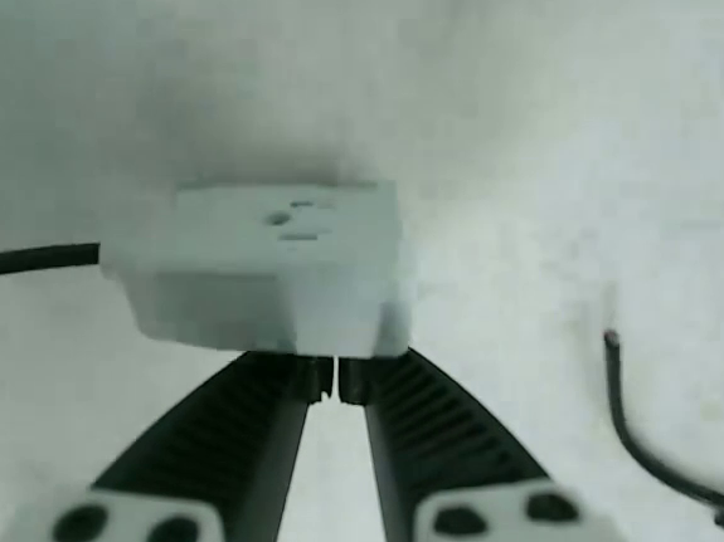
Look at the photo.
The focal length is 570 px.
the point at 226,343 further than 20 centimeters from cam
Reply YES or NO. NO
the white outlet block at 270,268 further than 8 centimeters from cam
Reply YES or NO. YES
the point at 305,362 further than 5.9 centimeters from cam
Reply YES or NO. YES
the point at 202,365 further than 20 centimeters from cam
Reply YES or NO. NO
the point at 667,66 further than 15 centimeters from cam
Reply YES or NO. NO
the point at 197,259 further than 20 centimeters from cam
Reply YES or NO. NO
